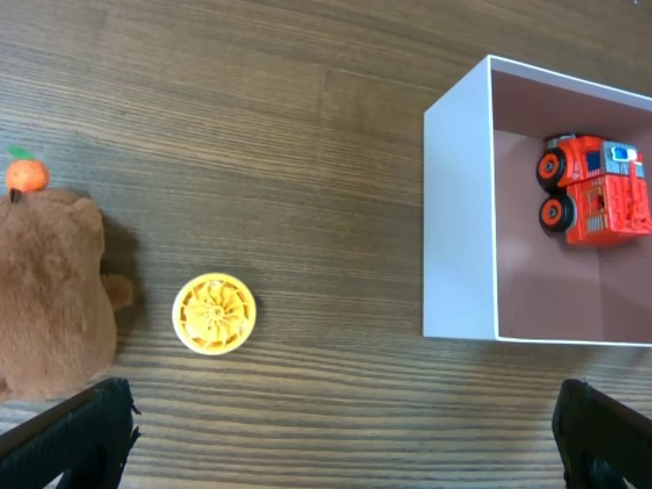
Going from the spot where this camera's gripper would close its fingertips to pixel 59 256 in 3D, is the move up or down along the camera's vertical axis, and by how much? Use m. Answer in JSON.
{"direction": "up", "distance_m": 0.028}

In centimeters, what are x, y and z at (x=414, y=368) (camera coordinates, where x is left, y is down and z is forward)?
(-6.9, 9.6, 33.6)

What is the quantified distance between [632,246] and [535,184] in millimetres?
96

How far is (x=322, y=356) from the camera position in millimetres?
319

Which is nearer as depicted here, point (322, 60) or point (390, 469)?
point (390, 469)

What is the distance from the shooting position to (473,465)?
33.6cm

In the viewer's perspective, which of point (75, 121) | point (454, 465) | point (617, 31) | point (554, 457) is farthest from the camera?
point (617, 31)

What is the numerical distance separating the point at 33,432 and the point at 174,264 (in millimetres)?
239

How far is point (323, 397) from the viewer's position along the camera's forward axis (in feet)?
1.030

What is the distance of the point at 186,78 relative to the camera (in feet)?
1.073

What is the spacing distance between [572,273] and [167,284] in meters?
0.345

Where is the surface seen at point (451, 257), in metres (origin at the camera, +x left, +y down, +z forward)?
(-0.090, 0.009, 0.313)

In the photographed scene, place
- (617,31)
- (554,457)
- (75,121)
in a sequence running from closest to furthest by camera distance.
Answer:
(75,121)
(554,457)
(617,31)

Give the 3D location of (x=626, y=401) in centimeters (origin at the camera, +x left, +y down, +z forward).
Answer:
(-27.5, 14.4, 38.7)

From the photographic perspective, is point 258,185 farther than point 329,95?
No

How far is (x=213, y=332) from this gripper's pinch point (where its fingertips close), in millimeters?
196

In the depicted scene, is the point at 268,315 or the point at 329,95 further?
the point at 329,95

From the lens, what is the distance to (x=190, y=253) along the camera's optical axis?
0.307m

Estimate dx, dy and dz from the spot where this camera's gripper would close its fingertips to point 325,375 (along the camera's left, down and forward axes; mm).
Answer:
(4, 60, 222)

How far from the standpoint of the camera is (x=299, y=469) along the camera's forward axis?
0.301 m

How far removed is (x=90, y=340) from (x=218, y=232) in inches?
4.47

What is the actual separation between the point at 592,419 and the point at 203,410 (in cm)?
26.1

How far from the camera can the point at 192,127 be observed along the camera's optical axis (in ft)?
1.056

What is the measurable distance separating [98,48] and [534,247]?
0.380m

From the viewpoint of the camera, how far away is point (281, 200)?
0.331 metres

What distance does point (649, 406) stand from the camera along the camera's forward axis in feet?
1.288

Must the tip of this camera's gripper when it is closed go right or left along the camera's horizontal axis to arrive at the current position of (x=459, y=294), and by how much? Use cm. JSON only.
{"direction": "right", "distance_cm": 8.8}
